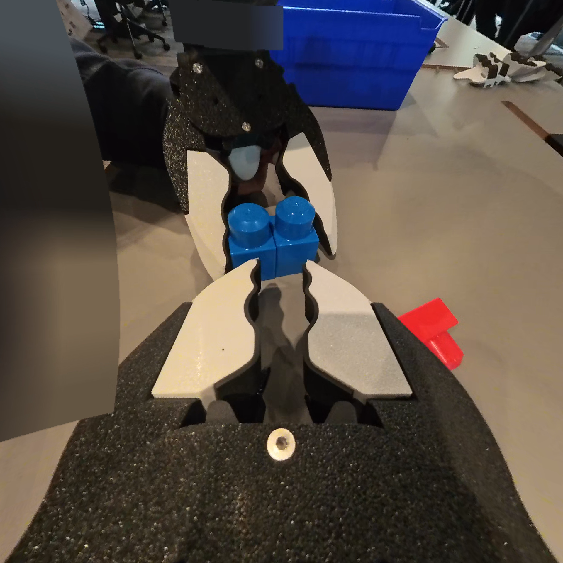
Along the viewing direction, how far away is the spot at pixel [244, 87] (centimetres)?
It's roughly 15.4cm from the lens.
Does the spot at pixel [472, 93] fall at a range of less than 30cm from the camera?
No.
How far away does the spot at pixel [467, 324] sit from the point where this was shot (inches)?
Depth: 7.0in.
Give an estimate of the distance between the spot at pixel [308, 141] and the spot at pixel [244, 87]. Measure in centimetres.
I'd say 5.3cm.
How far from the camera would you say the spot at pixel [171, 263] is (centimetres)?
Close to 19.7cm.
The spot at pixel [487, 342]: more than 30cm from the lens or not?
No.
